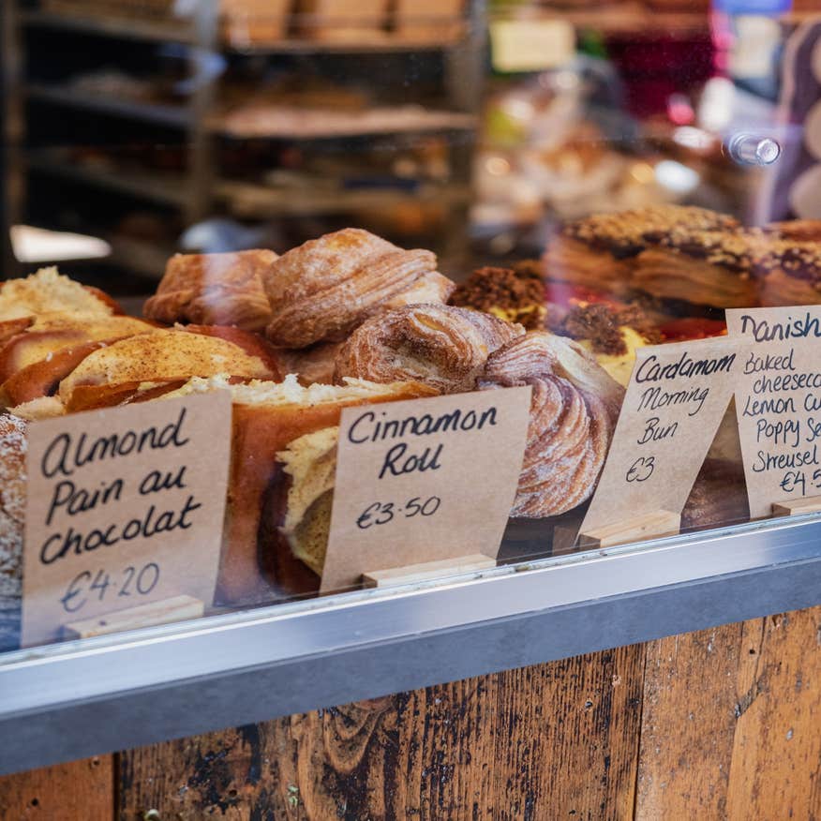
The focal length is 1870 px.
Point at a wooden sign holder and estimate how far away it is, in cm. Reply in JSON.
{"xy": [136, 617], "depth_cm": 75.8}
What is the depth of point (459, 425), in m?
0.798
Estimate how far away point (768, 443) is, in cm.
90.7
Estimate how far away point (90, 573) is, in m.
0.743
